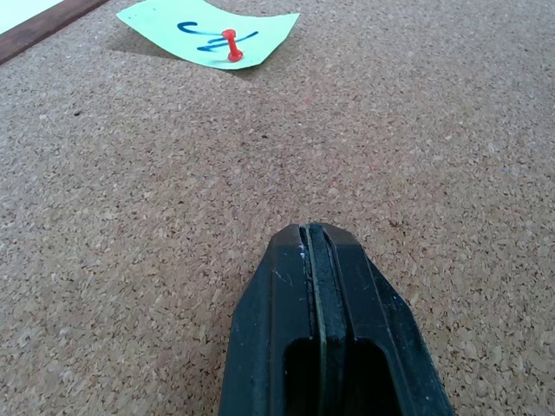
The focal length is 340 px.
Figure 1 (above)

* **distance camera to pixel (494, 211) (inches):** 5
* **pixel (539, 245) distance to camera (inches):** 4
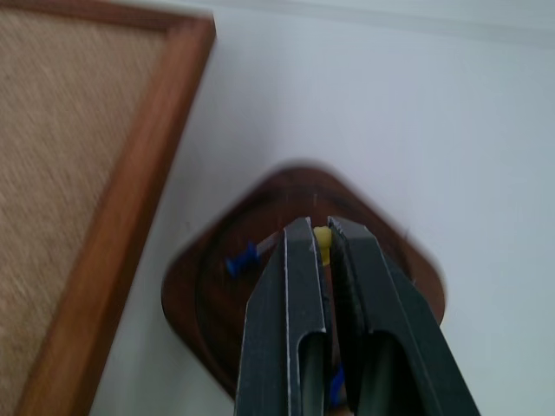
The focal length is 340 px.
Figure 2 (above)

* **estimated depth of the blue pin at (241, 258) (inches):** 5
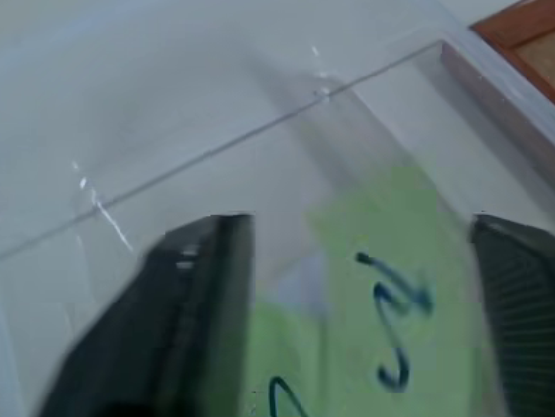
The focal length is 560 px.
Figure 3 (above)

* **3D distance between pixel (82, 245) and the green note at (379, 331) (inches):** 4
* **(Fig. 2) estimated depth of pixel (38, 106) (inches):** 6
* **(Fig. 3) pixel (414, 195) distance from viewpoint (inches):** 8
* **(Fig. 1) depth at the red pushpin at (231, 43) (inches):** 6
